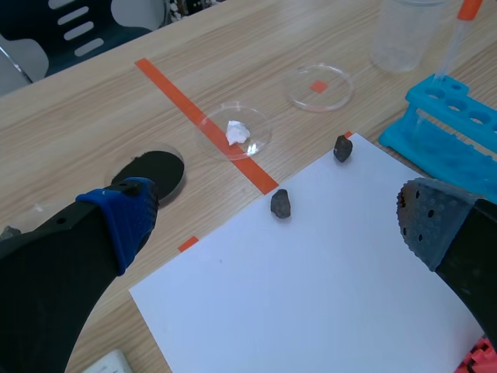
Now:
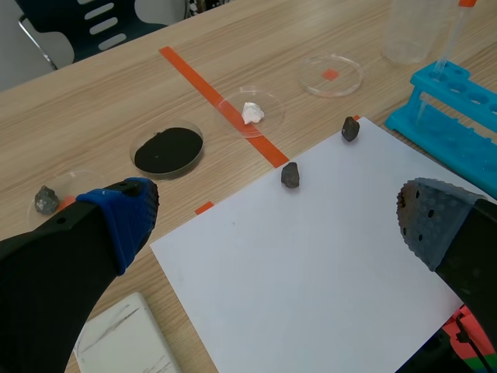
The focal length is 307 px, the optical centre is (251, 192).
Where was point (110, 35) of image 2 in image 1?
[87, 40]
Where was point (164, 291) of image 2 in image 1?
[146, 344]
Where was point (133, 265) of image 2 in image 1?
[110, 314]
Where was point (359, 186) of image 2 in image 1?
[355, 213]
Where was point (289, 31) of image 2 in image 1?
[273, 38]
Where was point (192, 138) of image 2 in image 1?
[173, 163]
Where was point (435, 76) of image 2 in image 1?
[432, 92]
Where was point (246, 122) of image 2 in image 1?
[231, 143]
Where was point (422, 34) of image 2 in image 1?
[414, 41]
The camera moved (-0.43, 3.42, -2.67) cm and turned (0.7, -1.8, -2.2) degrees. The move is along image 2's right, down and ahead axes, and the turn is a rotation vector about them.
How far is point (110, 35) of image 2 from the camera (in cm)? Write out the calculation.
Same point in image 1: (87, 40)
Lens distortion: small
With the camera's turn undone = (87, 40) rotated by (-0.7, 1.8, 2.2) degrees = (106, 41)
Disparity in y = 41 - 35 = 6 px, too small to triangulate
Depth ≈ 108.9 cm
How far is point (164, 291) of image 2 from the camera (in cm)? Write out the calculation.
Same point in image 1: (146, 344)
Lens distortion: small
With the camera's turn undone = (146, 344) rotated by (-0.7, 1.8, 2.2) degrees = (150, 343)
Disparity in y = 343 - 291 = 52 px
Pixels from centre = 343 - 192 = 151 px
Depth = (focal length × move down - pixels from centre × move ahead) / disparity = (307 × 3.42 - 151 × (-2.67)) / 52 = (1049.94 - (-403.17)) / 52 = 1453.11 / 52 = 27.9 cm
